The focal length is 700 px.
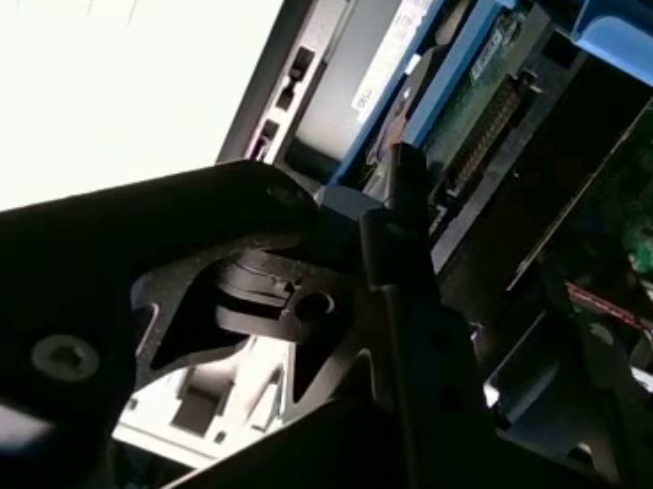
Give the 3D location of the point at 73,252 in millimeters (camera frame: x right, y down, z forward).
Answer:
(-29, 1, 84)

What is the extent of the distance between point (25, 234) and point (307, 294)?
45mm

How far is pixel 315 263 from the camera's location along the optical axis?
4.42 inches

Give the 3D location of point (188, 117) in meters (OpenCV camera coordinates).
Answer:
(-0.057, -0.053, 0.305)

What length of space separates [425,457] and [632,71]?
0.245 feet

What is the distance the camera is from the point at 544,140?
0.121 m

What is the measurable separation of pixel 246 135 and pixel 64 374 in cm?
23.4

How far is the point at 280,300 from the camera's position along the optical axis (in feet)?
0.374

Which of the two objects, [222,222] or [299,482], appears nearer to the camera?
[299,482]

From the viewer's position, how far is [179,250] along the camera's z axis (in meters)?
0.092

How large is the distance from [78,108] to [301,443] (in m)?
0.272

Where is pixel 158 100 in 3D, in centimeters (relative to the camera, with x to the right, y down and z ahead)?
(-6.9, -6.0, 30.5)

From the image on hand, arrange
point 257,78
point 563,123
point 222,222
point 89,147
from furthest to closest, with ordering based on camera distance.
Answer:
1. point 89,147
2. point 257,78
3. point 563,123
4. point 222,222

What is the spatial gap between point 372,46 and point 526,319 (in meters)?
0.182

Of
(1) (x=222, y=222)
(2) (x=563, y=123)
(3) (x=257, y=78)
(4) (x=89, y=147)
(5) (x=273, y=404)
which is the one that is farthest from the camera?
(5) (x=273, y=404)

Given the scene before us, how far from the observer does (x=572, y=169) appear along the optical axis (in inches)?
4.89

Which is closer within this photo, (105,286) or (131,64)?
(105,286)

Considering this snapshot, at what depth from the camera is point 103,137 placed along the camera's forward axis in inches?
12.62

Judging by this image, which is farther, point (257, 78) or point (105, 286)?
point (257, 78)

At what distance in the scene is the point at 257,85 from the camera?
28.7 cm

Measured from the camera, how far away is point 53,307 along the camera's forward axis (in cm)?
7.7

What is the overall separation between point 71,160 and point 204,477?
28.5 cm

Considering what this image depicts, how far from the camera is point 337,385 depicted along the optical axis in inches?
3.95
